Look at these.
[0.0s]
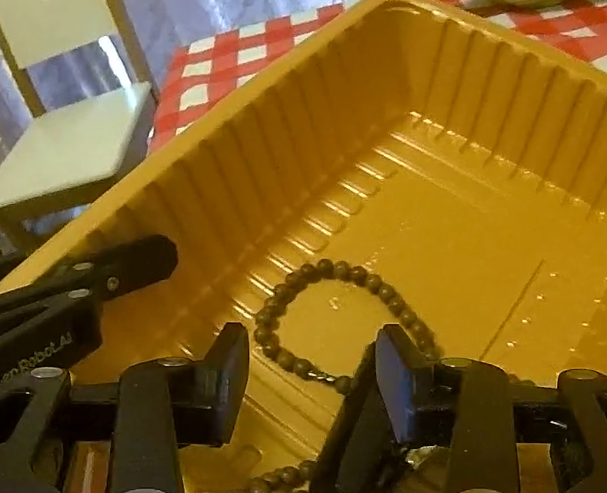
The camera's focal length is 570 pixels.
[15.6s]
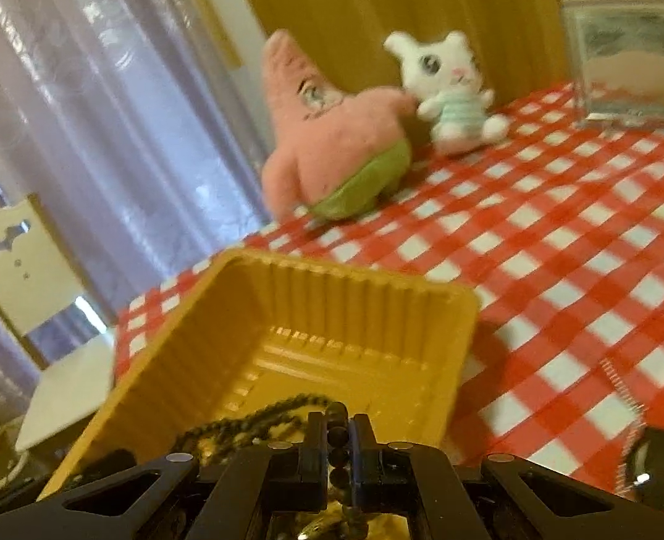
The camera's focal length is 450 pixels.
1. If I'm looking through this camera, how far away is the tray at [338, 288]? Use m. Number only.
0.35
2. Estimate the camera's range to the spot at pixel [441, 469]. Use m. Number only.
0.08
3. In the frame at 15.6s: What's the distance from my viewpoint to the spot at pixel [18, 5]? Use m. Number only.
0.98
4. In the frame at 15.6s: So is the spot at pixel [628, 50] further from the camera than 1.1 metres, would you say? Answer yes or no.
No
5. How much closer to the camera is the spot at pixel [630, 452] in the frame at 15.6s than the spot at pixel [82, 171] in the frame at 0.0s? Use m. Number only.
0.96
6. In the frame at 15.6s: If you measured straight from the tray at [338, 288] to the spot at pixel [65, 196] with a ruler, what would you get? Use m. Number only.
1.29
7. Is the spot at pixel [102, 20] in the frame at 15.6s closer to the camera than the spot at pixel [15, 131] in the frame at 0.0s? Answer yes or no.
Yes
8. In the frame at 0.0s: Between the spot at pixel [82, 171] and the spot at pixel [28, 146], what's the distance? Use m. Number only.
0.30
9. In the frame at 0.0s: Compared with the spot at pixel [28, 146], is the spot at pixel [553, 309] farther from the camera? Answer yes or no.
No
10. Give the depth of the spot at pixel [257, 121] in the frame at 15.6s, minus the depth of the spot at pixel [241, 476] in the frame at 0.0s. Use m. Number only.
1.01
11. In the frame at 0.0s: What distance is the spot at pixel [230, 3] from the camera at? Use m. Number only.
1.37
